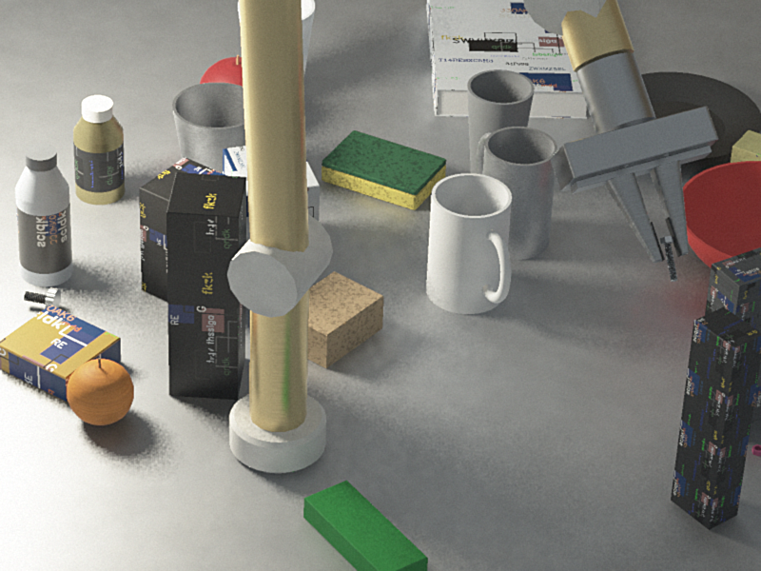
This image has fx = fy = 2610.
Which is farther out, the spot at pixel (327,463) or the book at (498,45)? -> the book at (498,45)
What's the depth of the spot at pixel (154,362) in this frame? -> approximately 2.42 m
I want the one farther from the camera, the bottle at (99,153) or the spot at pixel (278,345). -> the bottle at (99,153)
In this image, which is closer: the box at (716,417) or the spot at pixel (108,37)? -> the box at (716,417)
Between the spot at pixel (281,90) and the spot at pixel (57,229), what's closest to the camera? -> the spot at pixel (281,90)
Tell me the distance from the viewpoint to the bolt at (669,255). -> approximately 2.04 m
distance from camera to the spot at pixel (174,279)? -> approximately 2.30 m
Between the bottle at (99,153) and the spot at pixel (174,279), what's the distance? -> approximately 0.33 m
